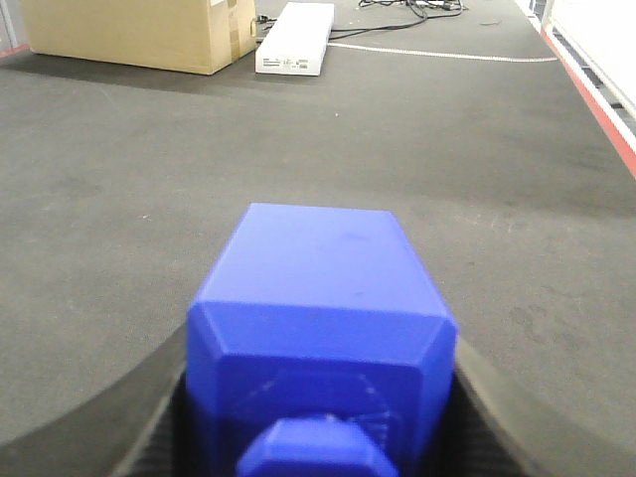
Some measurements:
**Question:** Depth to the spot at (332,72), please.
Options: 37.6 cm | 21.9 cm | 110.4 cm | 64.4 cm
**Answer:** 110.4 cm

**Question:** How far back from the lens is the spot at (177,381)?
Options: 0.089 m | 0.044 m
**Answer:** 0.089 m

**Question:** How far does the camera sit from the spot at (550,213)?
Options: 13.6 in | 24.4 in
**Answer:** 24.4 in

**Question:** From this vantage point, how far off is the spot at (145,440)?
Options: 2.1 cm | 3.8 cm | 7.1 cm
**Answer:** 7.1 cm

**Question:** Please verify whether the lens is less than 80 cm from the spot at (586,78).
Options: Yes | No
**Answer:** No

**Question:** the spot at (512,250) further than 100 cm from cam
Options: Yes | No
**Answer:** No

